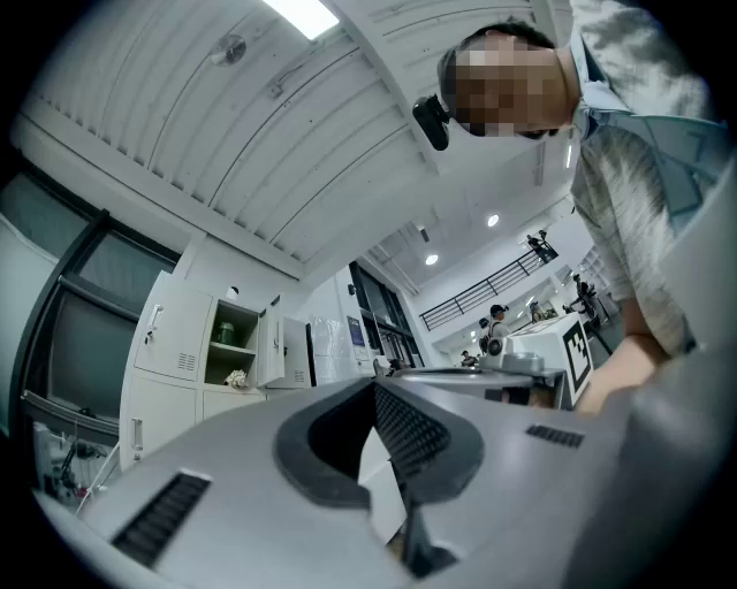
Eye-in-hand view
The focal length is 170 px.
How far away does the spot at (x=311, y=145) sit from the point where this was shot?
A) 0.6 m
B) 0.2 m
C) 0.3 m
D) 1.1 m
D
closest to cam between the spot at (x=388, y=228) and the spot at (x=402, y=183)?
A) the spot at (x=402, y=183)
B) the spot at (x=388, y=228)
A
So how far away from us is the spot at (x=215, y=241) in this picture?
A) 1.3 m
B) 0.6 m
A
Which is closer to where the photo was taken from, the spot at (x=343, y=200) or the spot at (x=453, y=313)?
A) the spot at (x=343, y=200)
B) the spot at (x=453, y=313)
A
